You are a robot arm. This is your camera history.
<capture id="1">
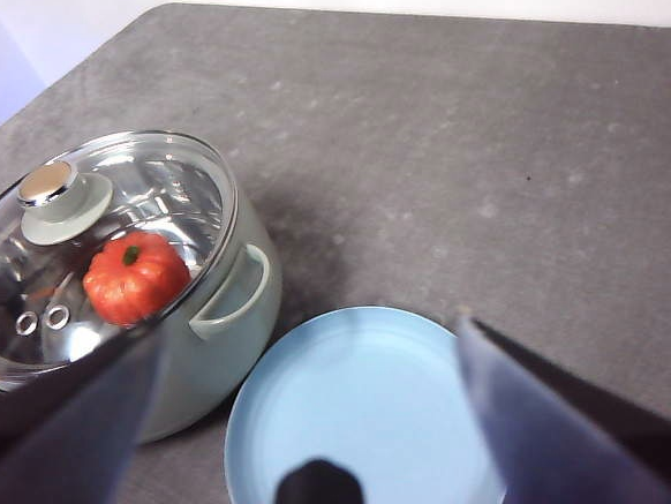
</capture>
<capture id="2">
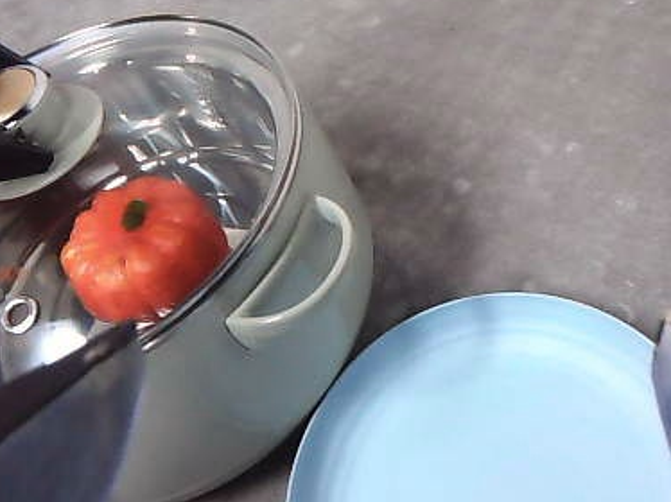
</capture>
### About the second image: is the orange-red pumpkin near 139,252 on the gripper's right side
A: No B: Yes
A

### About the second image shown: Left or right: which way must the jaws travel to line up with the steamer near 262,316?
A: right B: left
B

